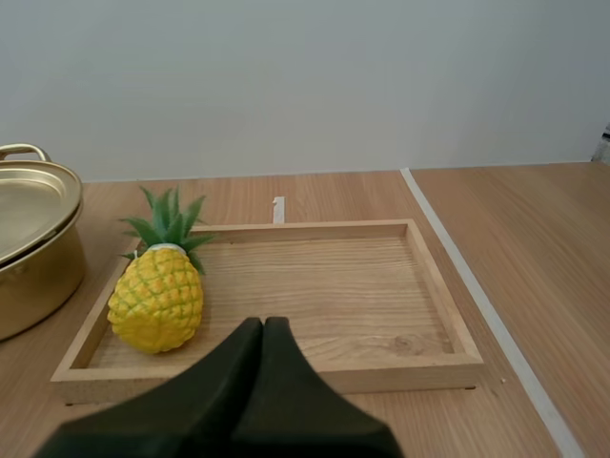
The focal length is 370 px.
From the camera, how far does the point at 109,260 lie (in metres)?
0.35

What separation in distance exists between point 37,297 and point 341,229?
9.74 inches

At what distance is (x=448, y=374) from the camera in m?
0.22

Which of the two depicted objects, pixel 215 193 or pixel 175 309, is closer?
pixel 175 309

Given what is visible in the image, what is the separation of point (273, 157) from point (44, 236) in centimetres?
27.4

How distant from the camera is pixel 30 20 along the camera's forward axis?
37.1 centimetres

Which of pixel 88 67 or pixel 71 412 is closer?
pixel 71 412

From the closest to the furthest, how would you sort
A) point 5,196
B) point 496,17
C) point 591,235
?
1. point 5,196
2. point 591,235
3. point 496,17

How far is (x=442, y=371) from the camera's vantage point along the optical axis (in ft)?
0.73

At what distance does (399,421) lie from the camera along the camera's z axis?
215mm

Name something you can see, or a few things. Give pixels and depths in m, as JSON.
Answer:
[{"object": "wooden tray", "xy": [334, 287], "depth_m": 0.298}, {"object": "pineapple", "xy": [157, 299], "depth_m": 0.218}]

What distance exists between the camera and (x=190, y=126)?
441mm

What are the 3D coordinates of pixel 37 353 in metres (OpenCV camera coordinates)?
(-0.193, 0.087, 0.262)

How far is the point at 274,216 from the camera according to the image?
0.40 meters

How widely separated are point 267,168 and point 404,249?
221 millimetres

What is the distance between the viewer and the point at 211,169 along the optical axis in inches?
18.63

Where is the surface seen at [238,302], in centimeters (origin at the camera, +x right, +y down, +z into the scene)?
(-5.3, 5.4, 28.6)

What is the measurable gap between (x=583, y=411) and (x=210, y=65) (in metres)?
0.44
